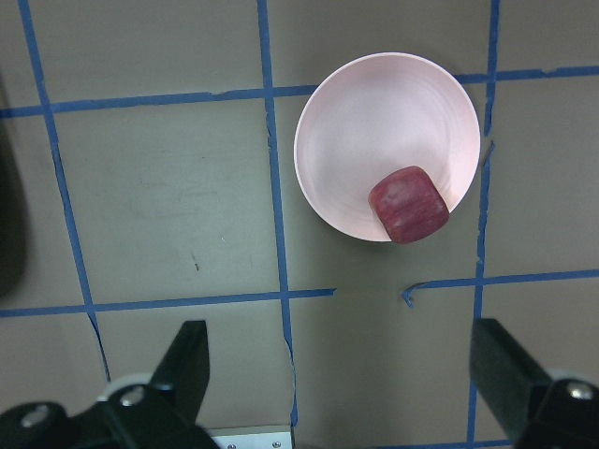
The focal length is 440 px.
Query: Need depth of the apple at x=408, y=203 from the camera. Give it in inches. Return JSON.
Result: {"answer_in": 16.9}
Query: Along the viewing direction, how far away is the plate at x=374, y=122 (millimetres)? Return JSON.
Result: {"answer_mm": 474}
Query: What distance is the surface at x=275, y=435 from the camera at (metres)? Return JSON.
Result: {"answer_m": 0.585}
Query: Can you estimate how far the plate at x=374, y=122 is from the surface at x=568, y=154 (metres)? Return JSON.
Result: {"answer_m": 0.225}
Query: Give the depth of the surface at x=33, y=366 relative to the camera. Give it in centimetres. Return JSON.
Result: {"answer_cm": 55.3}
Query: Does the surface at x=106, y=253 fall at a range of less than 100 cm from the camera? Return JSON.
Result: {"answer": true}
